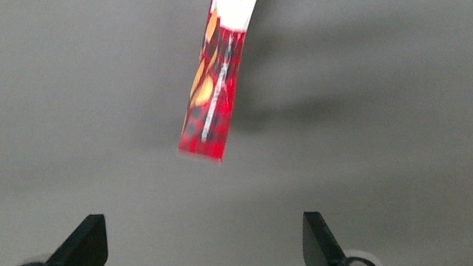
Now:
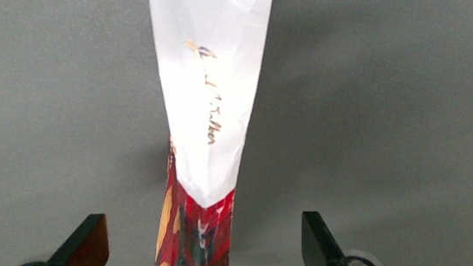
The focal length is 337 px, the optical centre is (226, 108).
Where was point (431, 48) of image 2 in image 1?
[366, 2]
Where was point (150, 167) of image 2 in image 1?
[188, 55]
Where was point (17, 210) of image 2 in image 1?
[100, 73]
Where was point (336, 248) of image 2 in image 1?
on the gripper
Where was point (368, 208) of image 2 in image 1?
[319, 102]
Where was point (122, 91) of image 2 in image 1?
[180, 3]
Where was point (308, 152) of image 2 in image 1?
[286, 59]
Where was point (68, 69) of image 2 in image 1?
out of view
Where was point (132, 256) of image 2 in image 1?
[166, 115]
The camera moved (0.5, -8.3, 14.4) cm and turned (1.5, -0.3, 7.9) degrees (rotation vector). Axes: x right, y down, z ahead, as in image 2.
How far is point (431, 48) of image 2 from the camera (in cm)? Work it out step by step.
Match in image 1: (366, 2)
Lens distortion: small
With the camera's turn undone = (366, 2) rotated by (-1.5, 0.3, -7.9) degrees = (352, -7)
Parallax in x = 352 − 431 = -79 px
Pixels from centre = 352 − 226 = 126 px
Depth = (focal length × move right − pixels from centre × move ahead) / parallax = (337 × 0.5 − 126 × 14.4) / (-79) = (168.5 − 1814.4) / (-79) = -1645.9 / (-79) = 20.8 cm
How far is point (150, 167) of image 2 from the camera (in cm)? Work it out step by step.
Match in image 1: (188, 55)
Lens distortion: small
With the camera's turn undone = (188, 55) rotated by (-1.5, 0.3, -7.9) degrees = (184, 70)
Parallax in y = 70 − 167 = -97 px
Pixels from centre = 70 − 108 = -38 px
Depth = (focal length × move down − pixels from centre × move ahead) / parallax = (337 × (-8.3) − (-38) × 14.4) / (-97) = (-2797.1 − (-547.2)) / (-97) = -2249.9 / (-97) = 23.2 cm
